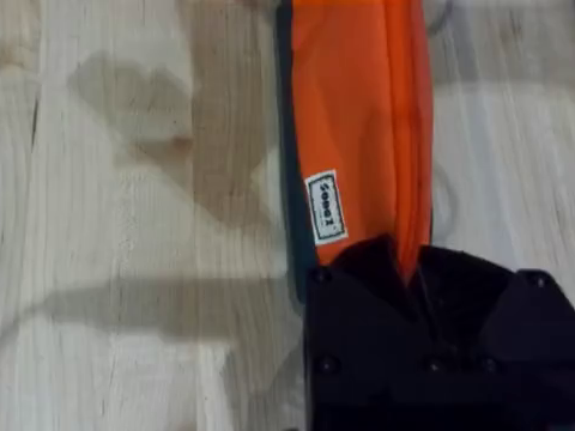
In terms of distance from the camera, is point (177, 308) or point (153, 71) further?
point (153, 71)

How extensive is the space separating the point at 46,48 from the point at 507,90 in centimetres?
31.6

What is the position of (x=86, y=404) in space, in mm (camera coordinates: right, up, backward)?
(-104, -98, -229)

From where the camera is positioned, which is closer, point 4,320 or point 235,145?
point 4,320

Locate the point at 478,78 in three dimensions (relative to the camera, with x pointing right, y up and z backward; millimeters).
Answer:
(141, 101, -320)

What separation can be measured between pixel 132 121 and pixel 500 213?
248 mm

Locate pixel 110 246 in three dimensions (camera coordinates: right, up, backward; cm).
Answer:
(-10.0, -1.7, -25.1)

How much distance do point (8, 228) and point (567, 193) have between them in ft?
1.181

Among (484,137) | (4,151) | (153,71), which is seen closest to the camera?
(4,151)

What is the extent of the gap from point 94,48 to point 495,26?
0.291 m

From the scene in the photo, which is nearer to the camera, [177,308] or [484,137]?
[177,308]

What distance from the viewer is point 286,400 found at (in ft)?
0.799

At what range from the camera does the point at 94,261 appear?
24.7 centimetres

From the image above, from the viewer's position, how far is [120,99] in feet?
0.896

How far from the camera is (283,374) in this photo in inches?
9.72

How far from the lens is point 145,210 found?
0.259 m

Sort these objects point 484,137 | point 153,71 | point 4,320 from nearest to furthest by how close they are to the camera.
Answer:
point 4,320, point 153,71, point 484,137

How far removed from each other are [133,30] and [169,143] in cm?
8.1

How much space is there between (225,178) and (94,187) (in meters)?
0.076

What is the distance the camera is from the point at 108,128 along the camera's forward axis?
0.878 feet

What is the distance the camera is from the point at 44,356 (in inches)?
9.12

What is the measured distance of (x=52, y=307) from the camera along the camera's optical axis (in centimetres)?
23.8

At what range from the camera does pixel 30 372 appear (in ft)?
0.750
